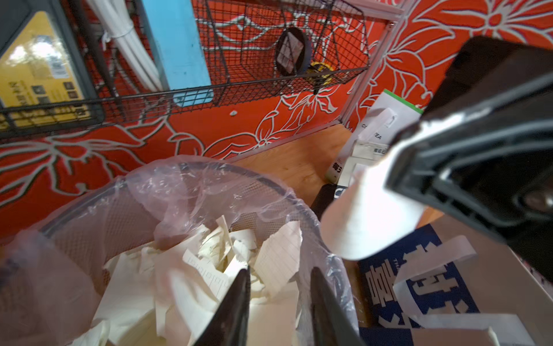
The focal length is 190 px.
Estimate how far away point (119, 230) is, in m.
0.182
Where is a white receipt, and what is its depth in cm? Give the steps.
Position in the image: (277, 262)
Edge pixels: (265, 240), (297, 270)
Size in the image = √((297 − 265)² + (270 − 240)²) = 44 px
True size ≈ 4.6 cm
Distance from the camera = focal length × true size / size in the image = 190 × 4.6 / 44 = 19.9 cm
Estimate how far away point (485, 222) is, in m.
0.078
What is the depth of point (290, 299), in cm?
19.0
